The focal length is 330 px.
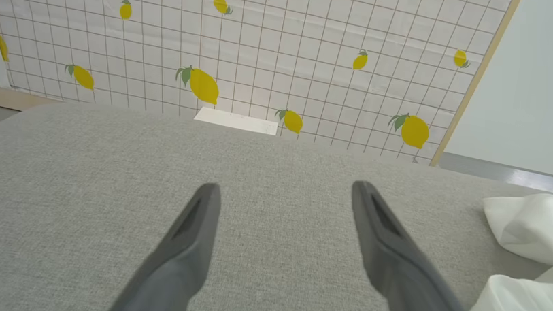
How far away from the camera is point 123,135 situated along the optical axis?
356mm

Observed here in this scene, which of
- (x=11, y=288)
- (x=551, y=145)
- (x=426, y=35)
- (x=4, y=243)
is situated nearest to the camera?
(x=11, y=288)

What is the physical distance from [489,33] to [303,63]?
0.424 meters

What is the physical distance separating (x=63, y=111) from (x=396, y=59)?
704mm

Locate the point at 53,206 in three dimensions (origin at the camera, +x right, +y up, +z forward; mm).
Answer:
(-170, -39, 248)

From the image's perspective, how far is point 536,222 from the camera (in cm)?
27.0

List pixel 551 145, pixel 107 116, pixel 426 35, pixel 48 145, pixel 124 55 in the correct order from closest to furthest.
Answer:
pixel 48 145 → pixel 107 116 → pixel 426 35 → pixel 124 55 → pixel 551 145

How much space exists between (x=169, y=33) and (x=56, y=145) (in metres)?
0.581

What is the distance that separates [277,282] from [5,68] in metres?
1.061

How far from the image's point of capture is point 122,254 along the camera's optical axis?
0.724 ft

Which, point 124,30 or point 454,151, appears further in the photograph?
point 454,151

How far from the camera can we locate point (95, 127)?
1.188 feet

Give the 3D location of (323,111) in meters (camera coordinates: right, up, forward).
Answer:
(0.121, 0.116, 0.895)

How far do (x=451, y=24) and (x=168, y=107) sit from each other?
0.725 m

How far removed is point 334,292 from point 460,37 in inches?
29.97

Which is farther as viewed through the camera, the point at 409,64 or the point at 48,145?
the point at 409,64

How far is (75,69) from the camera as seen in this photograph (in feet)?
2.912

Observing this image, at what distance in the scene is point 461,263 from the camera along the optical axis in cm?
26.9

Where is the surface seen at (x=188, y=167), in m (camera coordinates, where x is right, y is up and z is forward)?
(-0.085, -0.011, 0.319)

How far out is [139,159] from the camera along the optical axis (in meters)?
0.319

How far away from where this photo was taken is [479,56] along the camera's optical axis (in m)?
0.790

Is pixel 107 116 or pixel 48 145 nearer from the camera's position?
pixel 48 145

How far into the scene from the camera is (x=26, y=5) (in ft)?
2.667
